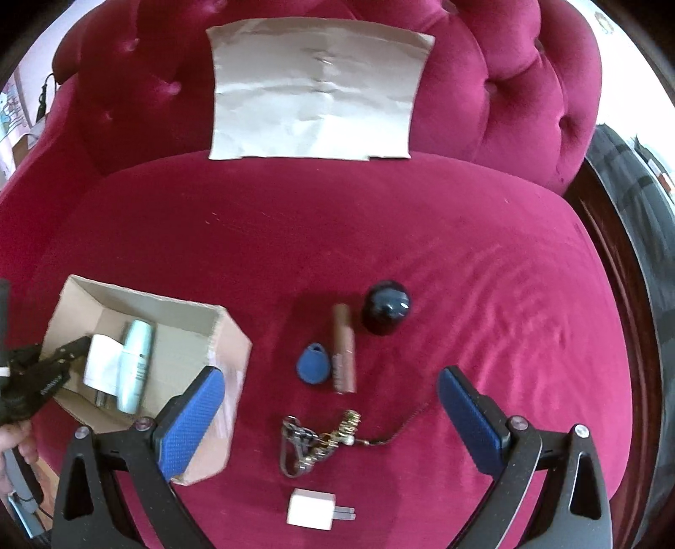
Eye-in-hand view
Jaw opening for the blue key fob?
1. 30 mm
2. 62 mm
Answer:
1. 30 mm
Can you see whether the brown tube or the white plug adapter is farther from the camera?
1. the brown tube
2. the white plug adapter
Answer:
1. the brown tube
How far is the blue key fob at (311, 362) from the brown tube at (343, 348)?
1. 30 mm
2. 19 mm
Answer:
1. 30 mm
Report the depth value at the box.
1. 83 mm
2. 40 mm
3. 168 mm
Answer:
3. 168 mm
